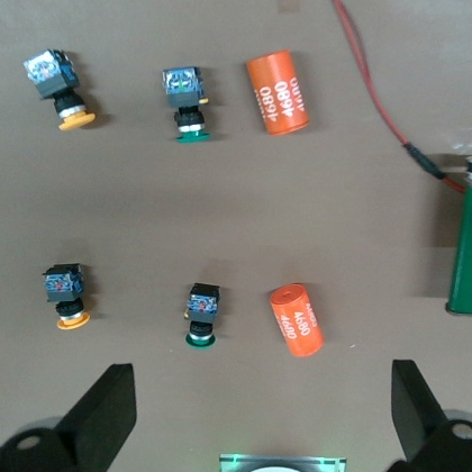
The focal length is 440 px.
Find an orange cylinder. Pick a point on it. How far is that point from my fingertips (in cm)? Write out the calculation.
Where the fingertips would meet: at (266, 371), depth: about 16.4 cm
Orange cylinder: at (273, 78), depth: about 43.5 cm
Ahead = object depth - fingertip depth = 43.5 - 16.4 = 27.1 cm
Right of the fingertips: about -0.9 cm
Down from the fingertips: about -19.1 cm
Total distance = sqrt(ahead^2 + right^2 + down^2) = sqrt(27.1^2 + (-0.9)^2 + (-19.1)^2) = 33.2 cm
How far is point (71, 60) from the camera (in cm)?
46.9
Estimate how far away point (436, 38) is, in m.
0.456
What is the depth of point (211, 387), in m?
0.621
